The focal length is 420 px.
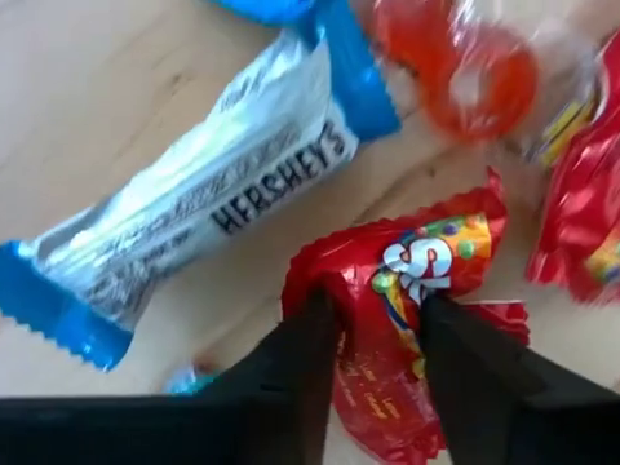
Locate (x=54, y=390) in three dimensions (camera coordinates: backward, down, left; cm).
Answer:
(-11.4, 4.2, 6.7)

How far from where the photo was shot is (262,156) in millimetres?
80

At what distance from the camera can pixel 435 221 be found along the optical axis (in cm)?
9.0

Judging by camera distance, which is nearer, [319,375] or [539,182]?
[319,375]

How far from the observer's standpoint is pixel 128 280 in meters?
0.086

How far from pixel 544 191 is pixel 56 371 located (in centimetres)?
13.5

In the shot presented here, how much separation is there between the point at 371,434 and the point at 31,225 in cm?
9.5

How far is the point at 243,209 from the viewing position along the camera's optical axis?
3.28 inches

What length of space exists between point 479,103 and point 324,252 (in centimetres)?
4.8

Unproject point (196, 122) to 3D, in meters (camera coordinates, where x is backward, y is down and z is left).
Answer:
(-0.095, -0.024, 0.025)

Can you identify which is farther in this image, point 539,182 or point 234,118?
point 539,182

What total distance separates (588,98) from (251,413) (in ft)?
0.315

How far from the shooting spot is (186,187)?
0.260 feet

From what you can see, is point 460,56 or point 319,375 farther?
point 460,56

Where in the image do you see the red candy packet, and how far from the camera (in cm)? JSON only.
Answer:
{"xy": [408, 322], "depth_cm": 9.0}

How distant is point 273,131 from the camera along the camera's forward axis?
0.079 meters

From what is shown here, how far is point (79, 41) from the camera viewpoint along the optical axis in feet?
0.292

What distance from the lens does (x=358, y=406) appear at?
0.327 feet
